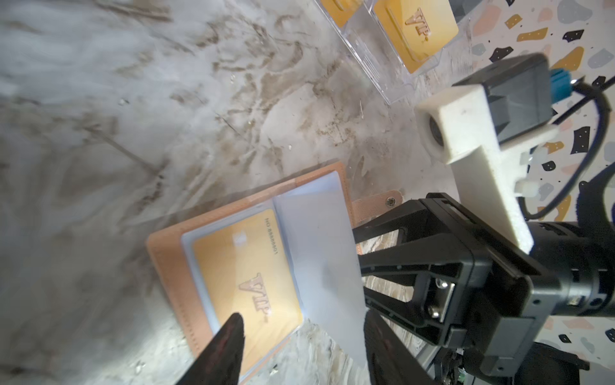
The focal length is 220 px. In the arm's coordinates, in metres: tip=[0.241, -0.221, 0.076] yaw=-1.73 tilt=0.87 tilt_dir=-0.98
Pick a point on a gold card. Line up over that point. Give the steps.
Gold card: pixel (240, 255)
Going straight down, the gripper lands at: (244, 289)
Error right in the picture ≈ -0.003 m
Error up in the picture ≈ 0.020 m
Picture right, in the arm's axes = (cos(yaw), sin(yaw)) = (cos(-1.73), sin(-1.73)) = (-0.159, -0.987)
Picture up, in the arm's axes = (-sin(yaw), cos(yaw)) = (0.987, -0.159)
Move = error right × picture right + error up × picture up = -0.003 × (-0.159, -0.987) + 0.020 × (0.987, -0.159) = (0.020, 0.000) m
New position = tip + move = (0.241, -0.221) + (0.020, 0.000) = (0.261, -0.221) m
Distance to move = √(0.020² + 0.000²) = 0.02000 m
Lined up to begin with (within 0.02 m)? 0.02000 ≥ 0.02, so no
